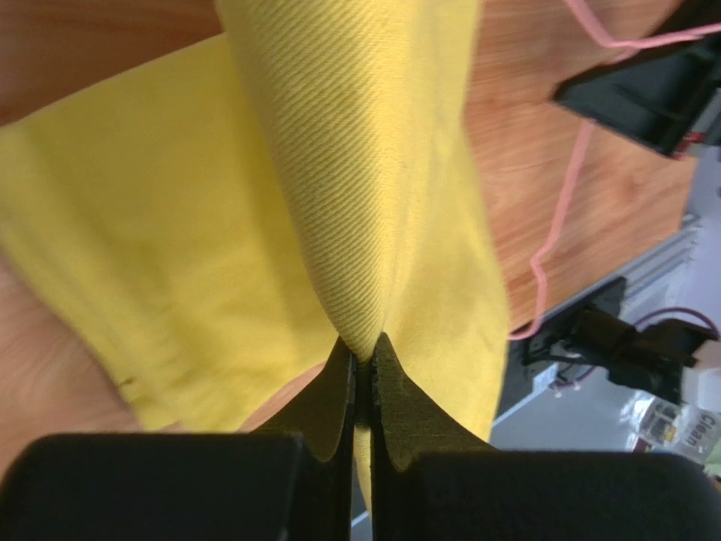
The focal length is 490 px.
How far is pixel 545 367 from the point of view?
60.7cm

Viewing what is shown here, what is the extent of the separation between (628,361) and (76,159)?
1.796 ft

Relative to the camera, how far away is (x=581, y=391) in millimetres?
716

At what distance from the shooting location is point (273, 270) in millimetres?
312

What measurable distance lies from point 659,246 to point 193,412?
2.181ft

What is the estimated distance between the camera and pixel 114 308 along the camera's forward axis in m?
0.271

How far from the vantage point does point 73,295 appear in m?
0.261

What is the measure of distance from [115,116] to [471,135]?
0.864ft

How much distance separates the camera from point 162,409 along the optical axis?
1.045 feet

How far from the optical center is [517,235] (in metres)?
0.484

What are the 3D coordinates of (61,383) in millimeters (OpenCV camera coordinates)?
(-174, 66, 284)

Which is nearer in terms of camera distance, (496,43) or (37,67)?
(37,67)

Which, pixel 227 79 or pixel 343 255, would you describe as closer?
pixel 343 255

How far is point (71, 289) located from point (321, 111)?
212 mm

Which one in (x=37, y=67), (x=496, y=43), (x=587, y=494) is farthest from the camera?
(x=496, y=43)

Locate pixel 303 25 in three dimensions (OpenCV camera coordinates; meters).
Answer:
(-0.012, -0.052, 0.105)

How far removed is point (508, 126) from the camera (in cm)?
41.5
